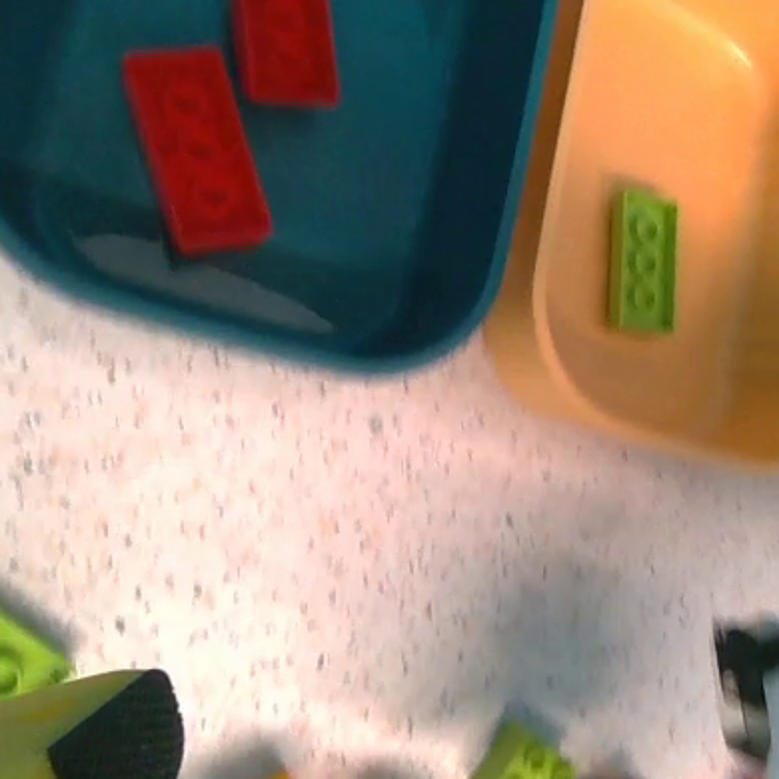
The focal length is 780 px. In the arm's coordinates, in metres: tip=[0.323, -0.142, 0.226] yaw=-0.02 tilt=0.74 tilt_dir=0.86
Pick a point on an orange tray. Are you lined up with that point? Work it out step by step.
Orange tray: at (736, 110)
Going straight down, the gripper lands at: (214, 561)
Gap right in the image ≈ 0.253 m
Gap up in the image ≈ 0.223 m
Image right, in the arm's axes = (cos(yaw), sin(yaw)) = (cos(-0.02), sin(-0.02)) = (1.000, -0.020)
Image up, in the arm's axes = (-sin(yaw), cos(yaw)) = (0.020, 1.000)
Move = gap right × image right + gap up × image up = 0.253 × (1.000, -0.020) + 0.223 × (0.020, 1.000) = (0.257, 0.218) m
Target = tip + move = (0.323, -0.142) + (0.257, 0.218) = (0.580, 0.076) m
Length of the move = √(0.257² + 0.218²) = 0.337 m
Lined up (within 0.02 m)? 0.337 ≥ 0.02, so no
